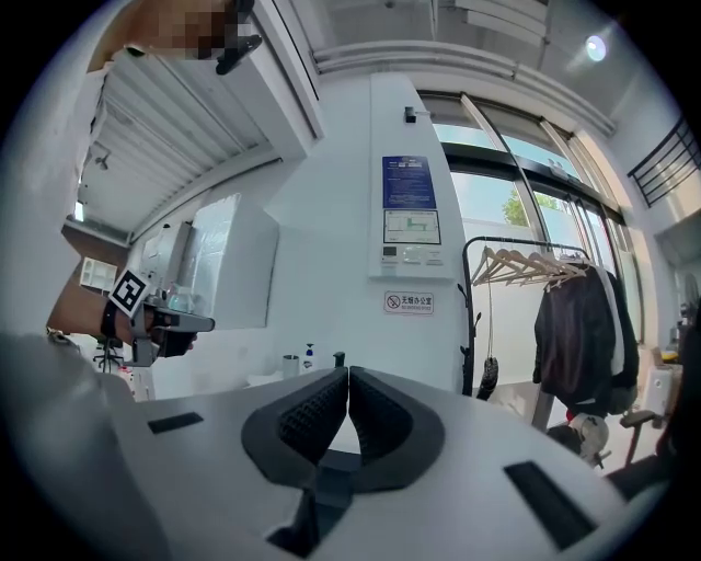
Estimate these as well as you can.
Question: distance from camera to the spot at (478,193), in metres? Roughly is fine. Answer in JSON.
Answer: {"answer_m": 1.20}

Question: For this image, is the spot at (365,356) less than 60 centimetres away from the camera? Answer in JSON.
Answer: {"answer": false}

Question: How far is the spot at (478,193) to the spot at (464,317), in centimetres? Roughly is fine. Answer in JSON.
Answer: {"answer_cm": 128}

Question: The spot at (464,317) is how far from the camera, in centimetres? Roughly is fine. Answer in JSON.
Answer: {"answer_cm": 70}

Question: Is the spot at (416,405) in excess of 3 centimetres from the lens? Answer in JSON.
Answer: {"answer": true}

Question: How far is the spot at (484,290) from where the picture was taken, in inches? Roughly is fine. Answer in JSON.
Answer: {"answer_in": 34}

